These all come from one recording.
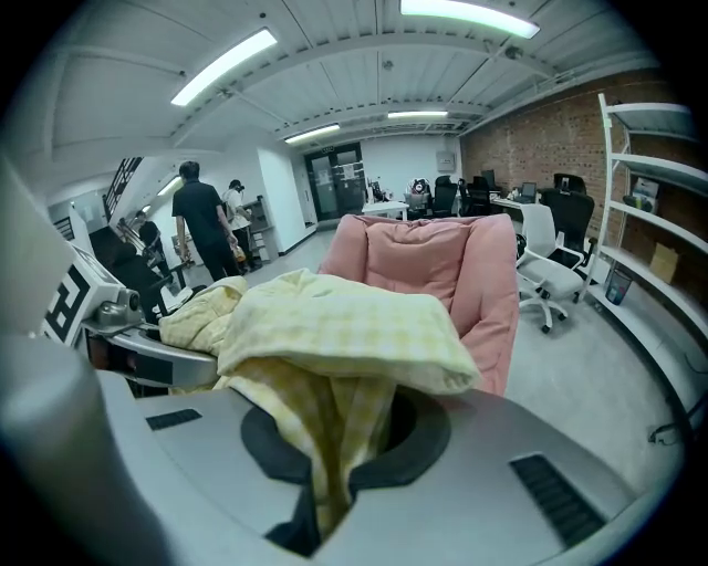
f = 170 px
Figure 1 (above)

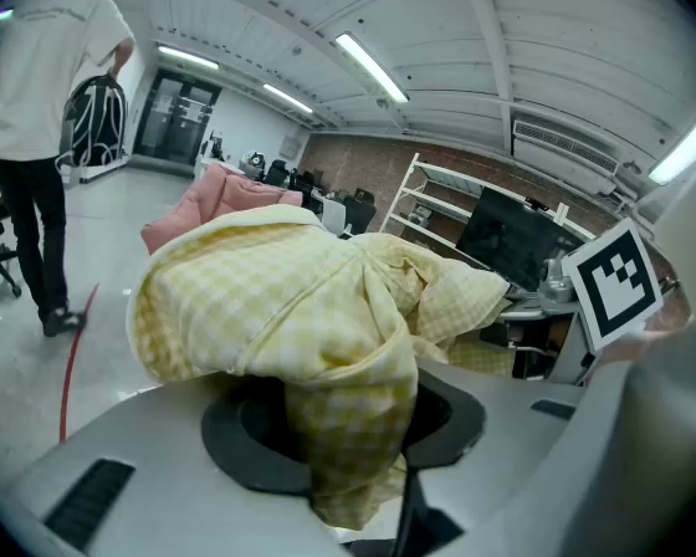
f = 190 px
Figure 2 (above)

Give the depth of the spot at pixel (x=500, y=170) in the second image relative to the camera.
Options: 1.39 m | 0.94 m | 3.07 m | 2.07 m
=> 2.07 m
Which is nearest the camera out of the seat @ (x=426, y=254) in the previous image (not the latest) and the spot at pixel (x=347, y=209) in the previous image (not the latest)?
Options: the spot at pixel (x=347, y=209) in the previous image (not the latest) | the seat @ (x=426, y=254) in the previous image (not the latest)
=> the seat @ (x=426, y=254) in the previous image (not the latest)
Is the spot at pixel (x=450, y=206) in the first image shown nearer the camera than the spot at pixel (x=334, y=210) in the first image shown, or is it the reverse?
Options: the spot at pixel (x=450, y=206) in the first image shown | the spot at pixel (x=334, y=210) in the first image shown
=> the spot at pixel (x=450, y=206) in the first image shown
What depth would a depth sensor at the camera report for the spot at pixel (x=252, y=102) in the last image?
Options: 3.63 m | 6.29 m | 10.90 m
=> 3.63 m
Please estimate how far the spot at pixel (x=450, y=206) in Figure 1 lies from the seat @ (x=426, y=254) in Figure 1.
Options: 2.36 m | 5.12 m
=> 2.36 m
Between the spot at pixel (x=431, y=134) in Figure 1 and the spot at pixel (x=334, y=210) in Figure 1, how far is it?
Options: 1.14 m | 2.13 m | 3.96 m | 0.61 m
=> 3.96 m
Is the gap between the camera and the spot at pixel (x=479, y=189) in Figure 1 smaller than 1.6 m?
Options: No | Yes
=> No
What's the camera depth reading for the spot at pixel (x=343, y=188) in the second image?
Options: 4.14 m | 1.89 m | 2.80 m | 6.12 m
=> 4.14 m
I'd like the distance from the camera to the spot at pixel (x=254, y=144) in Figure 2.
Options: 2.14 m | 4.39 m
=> 4.39 m
